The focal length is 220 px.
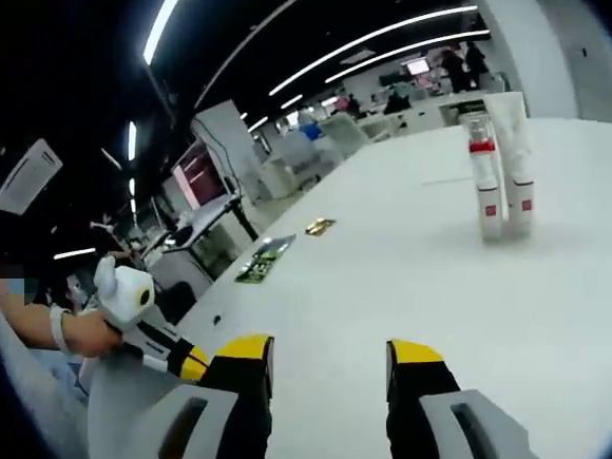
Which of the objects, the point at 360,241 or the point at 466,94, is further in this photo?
the point at 466,94

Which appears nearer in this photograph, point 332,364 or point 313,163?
point 332,364

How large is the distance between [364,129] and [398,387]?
8.418 ft

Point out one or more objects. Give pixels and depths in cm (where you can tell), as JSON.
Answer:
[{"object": "tall white tube", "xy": [510, 153]}, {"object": "white table", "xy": [395, 280], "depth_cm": 27.3}, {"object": "red band", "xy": [482, 146]}]

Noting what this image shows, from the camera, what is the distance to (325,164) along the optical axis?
9.061ft

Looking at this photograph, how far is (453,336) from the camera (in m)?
0.17

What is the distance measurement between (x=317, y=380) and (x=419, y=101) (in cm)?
298.4

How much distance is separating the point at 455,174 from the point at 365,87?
5407 millimetres

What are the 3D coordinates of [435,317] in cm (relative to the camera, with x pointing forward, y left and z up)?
(19.5, -13.6, -9.3)

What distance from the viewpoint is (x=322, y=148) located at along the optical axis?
8.689ft

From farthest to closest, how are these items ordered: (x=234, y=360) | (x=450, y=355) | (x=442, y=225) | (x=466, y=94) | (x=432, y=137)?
1. (x=466, y=94)
2. (x=432, y=137)
3. (x=442, y=225)
4. (x=450, y=355)
5. (x=234, y=360)

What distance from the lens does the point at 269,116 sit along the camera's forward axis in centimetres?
532.3

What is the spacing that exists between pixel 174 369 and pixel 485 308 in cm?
35.3

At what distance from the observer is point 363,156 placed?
36.10 inches

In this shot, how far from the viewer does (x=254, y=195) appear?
14.757 ft

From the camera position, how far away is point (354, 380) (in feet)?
0.60

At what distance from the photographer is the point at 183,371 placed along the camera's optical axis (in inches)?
7.61

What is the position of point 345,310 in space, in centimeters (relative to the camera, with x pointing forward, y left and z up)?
(27.3, -5.0, -10.6)
